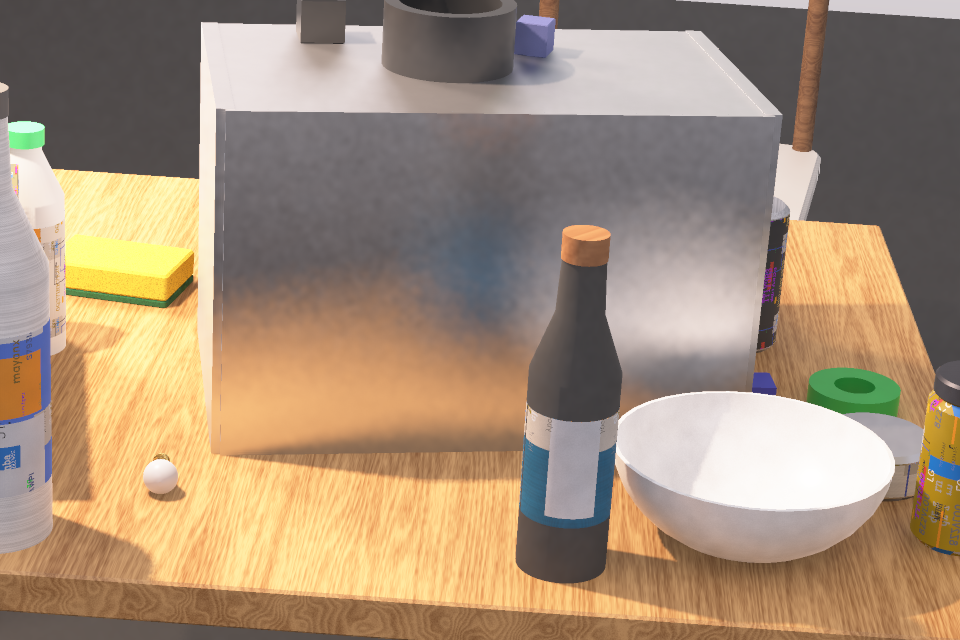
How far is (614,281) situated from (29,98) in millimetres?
3407

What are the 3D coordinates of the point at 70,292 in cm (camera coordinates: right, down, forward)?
(-34.3, -2.3, 187.0)

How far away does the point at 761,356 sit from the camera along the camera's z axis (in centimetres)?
183.6

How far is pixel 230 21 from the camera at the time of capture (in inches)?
217.26

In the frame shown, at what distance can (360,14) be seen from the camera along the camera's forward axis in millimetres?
5660

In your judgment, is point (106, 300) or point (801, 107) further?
point (801, 107)

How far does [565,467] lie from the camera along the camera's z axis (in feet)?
4.661

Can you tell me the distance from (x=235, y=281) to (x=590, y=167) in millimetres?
260

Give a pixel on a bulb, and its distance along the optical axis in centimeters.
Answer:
[160, 474], 152.4 centimeters

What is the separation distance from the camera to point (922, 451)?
151.7 centimetres

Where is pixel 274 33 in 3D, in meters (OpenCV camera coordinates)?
(-0.157, -0.219, 1.705)

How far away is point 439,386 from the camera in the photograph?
1607 millimetres

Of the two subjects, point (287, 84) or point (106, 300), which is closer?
point (287, 84)

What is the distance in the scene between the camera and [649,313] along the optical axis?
1.612 meters

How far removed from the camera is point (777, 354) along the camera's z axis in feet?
6.042

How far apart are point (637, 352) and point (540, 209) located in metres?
0.135

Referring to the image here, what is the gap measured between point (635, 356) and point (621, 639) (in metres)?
0.269
